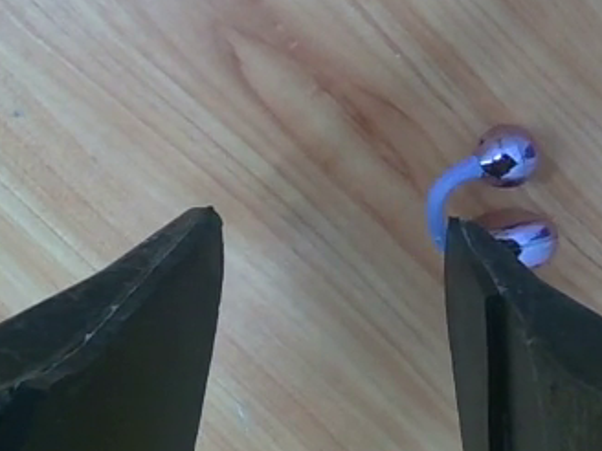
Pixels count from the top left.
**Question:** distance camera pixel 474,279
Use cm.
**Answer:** 10.8

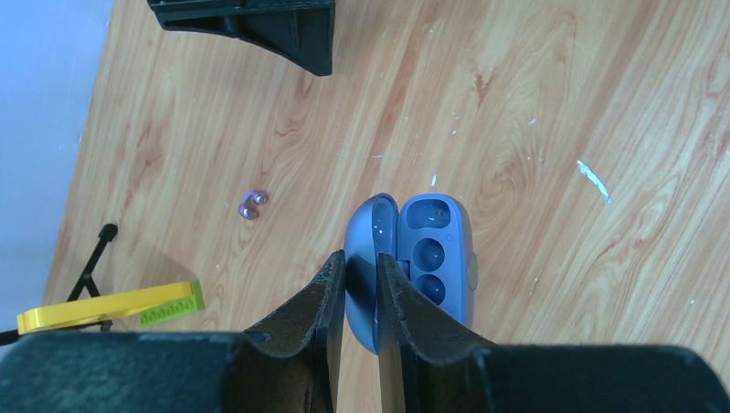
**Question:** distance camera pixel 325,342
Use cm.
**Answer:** 7.1

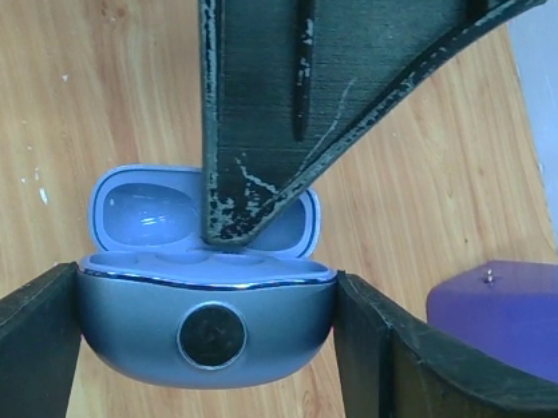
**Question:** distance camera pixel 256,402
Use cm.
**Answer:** 36.5

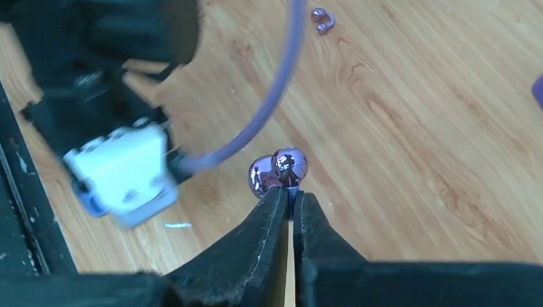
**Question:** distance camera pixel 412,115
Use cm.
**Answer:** 45.4

